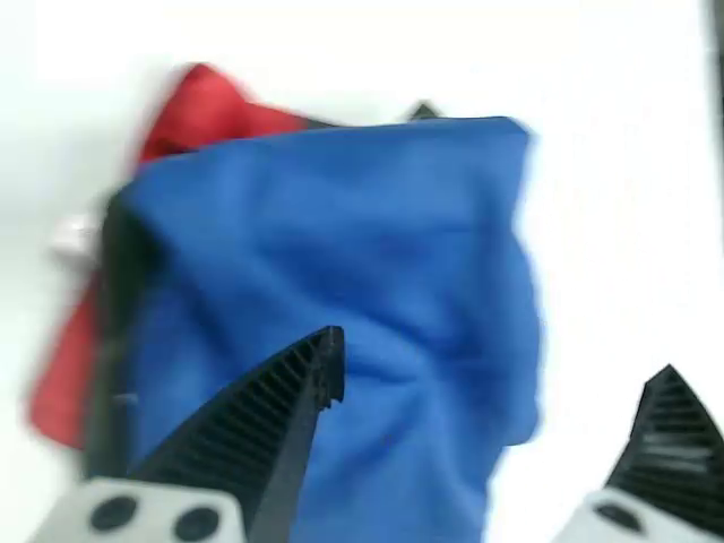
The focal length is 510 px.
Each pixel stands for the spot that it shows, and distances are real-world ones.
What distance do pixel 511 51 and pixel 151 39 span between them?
0.15 metres

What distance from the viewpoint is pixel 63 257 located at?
198 mm

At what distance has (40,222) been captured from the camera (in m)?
0.20

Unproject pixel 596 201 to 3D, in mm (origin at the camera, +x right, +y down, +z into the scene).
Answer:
(117, -30, 251)

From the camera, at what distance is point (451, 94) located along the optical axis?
0.749ft

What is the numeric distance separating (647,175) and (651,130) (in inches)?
0.87

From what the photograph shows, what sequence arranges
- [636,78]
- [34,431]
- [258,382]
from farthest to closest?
[636,78] > [34,431] > [258,382]

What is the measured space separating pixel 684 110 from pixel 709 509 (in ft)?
0.80

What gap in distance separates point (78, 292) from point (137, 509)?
149 mm

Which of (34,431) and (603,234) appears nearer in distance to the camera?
(34,431)

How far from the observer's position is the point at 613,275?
257 millimetres

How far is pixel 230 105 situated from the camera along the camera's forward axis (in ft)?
0.59

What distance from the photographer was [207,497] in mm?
75

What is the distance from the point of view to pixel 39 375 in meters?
0.19

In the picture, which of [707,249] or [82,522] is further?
[707,249]

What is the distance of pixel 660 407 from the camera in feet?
0.32

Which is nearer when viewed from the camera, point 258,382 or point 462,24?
point 258,382

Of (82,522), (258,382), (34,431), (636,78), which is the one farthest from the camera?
(636,78)

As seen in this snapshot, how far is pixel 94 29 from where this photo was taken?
0.19 meters

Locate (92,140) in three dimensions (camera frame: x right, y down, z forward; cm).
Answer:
(-10.0, -4.7, 19.6)

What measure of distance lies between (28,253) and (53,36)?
0.266 feet

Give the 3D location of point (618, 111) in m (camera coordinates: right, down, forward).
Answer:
(0.127, -0.074, 0.249)

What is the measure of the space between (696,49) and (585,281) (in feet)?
0.42
